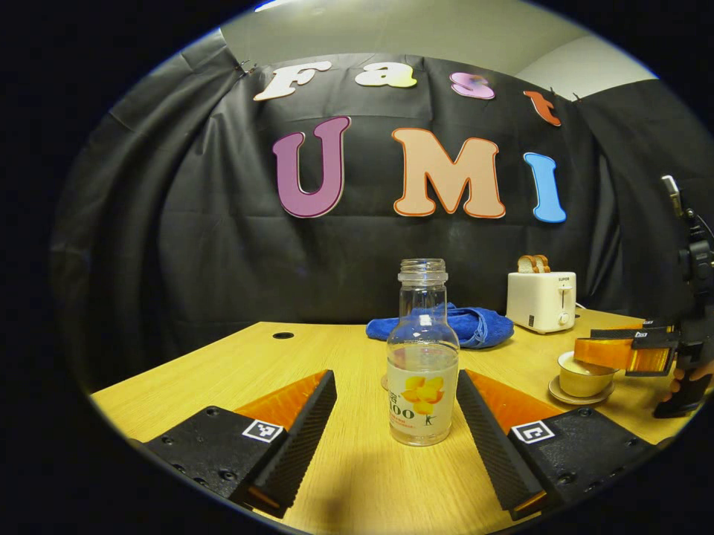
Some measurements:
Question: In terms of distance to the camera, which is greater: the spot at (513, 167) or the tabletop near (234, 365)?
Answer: The spot at (513, 167).

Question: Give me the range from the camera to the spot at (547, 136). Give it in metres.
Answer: 0.548 metres.

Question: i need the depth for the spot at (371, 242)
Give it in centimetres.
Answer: 62.6 centimetres.

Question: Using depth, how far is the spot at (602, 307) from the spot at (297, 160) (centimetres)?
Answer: 120.6 centimetres.

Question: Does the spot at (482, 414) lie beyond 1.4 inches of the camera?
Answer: Yes.

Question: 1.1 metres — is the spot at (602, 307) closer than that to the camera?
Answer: Yes.

